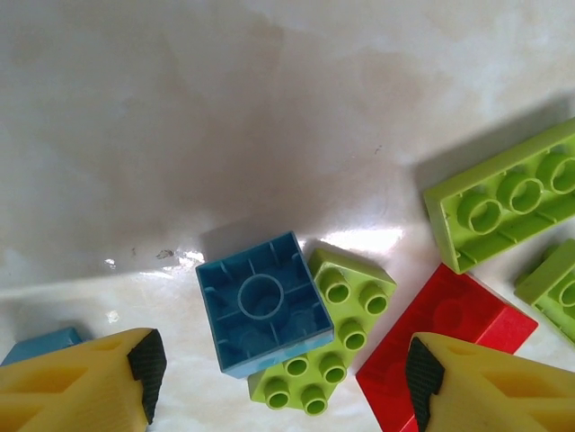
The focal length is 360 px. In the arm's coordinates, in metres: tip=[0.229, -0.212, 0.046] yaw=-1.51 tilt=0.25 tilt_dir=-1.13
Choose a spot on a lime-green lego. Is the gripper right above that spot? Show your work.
Lime-green lego: at (516, 195)
Going straight down, the gripper lands at: (276, 325)
Error right in the image ≈ 0.091 m
Error up in the image ≈ 0.029 m
Image right, in the arm's axes = (cos(yaw), sin(yaw)) = (cos(-1.51), sin(-1.51)) = (0.061, -0.998)
Image up, in the arm's axes = (-sin(yaw), cos(yaw)) = (0.998, 0.061)
Move = error right * image right + error up * image up = 0.091 * (0.061, -0.998) + 0.029 * (0.998, 0.061) = (0.034, -0.089) m
Target = tip + move = (0.229, -0.212) + (0.034, -0.089) = (0.263, -0.301) m
Length of the move = sqrt(0.034^2 + (-0.089)^2) = 0.095 m
Lined up (within 0.02 m)? 0.095 >= 0.02, so no
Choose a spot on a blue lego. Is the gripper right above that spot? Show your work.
Blue lego: at (268, 317)
Going straight down, the gripper lands at: (276, 325)
Error right in the image ≈ -0.003 m
Error up in the image ≈ 0.003 m
Image right, in the arm's axes = (cos(yaw), sin(yaw)) = (cos(-1.51), sin(-1.51)) = (0.061, -0.998)
Image up, in the arm's axes = (-sin(yaw), cos(yaw)) = (0.998, 0.061)
Move = error right * image right + error up * image up = -0.003 * (0.061, -0.998) + 0.003 * (0.998, 0.061) = (0.003, 0.003) m
Target = tip + move = (0.229, -0.212) + (0.003, 0.003) = (0.232, -0.209) m
Length of the move = sqrt(0.003^2 + 0.003^2) = 0.004 m
Lined up (within 0.02 m)? 0.004 < 0.02, so yes
